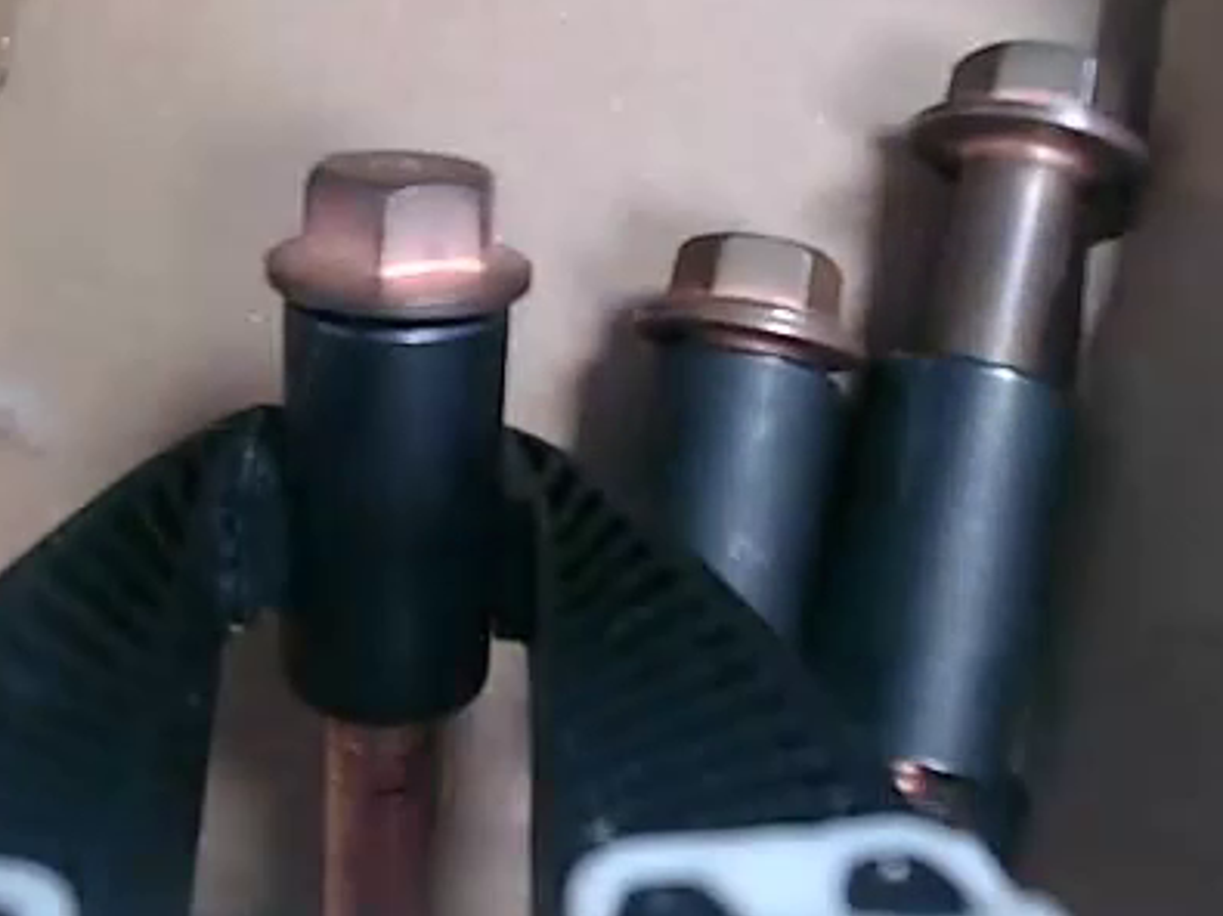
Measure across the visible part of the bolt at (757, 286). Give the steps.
Actual size ≈ 1.0 cm
Edges: (746, 347), (767, 238)
Apparent size = √((767 - 746)² + (347 - 238)²) = 111 px
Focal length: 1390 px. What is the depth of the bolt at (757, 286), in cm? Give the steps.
Distance from the camera = focal length · actual size / apparent size = 1390 · 1.0 / 111 = 12.5 cm
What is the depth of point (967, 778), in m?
0.113
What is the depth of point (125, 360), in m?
0.153
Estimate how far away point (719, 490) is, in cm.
12.2
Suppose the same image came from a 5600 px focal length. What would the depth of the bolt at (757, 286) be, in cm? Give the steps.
Distance from the camera = focal length · actual size / apparent size = 5600 · 1.0 / 111 = 50.5 cm
